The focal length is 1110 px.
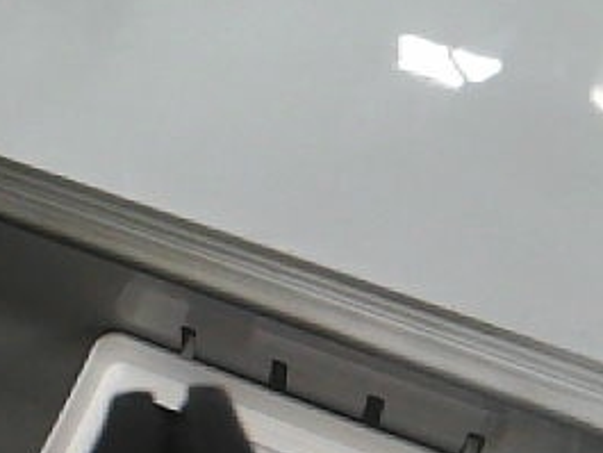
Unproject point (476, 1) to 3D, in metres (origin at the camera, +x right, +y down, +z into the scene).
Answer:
(0.048, -0.062, 0.312)

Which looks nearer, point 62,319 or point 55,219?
point 55,219

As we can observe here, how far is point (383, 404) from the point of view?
0.452 m

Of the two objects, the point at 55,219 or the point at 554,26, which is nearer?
the point at 554,26

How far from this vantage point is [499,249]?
0.324 metres

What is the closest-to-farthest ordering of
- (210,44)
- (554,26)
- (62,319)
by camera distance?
(554,26) < (210,44) < (62,319)

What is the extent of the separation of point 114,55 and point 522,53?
0.119 meters

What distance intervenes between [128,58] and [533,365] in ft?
0.486

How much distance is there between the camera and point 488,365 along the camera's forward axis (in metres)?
0.328

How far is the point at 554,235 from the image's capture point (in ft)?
1.051

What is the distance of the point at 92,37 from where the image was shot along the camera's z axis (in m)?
0.336

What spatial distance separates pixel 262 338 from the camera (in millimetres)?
446

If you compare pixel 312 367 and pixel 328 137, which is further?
pixel 312 367

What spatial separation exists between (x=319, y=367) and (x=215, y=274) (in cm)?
12.2

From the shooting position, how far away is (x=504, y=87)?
31.5 cm

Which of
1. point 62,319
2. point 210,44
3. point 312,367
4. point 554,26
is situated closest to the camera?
point 554,26

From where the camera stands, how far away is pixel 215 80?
1.086 feet

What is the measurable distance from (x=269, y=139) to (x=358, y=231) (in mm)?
37

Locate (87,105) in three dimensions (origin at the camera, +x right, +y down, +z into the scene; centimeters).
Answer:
(-6.6, -3.8, 34.1)

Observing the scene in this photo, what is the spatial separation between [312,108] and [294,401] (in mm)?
178

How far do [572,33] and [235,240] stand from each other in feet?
0.368

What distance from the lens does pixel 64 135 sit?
1.129 ft

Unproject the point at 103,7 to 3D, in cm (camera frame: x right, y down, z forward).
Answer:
(-6.0, -6.7, 33.4)
